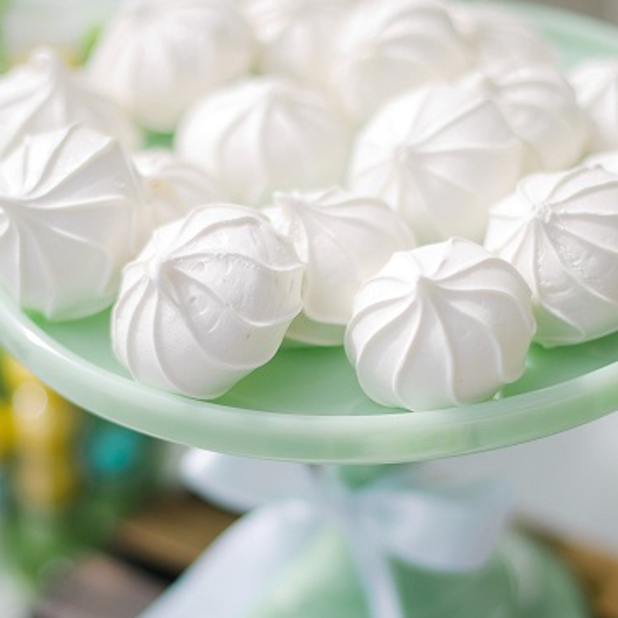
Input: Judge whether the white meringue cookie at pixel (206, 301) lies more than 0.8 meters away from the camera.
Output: No.
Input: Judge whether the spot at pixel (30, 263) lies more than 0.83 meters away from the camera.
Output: No.
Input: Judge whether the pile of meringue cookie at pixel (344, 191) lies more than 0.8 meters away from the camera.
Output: No.
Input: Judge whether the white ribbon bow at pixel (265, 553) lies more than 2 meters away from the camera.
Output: No.
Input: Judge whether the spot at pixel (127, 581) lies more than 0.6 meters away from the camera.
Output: Yes.
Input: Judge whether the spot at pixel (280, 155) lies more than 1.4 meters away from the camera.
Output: No.
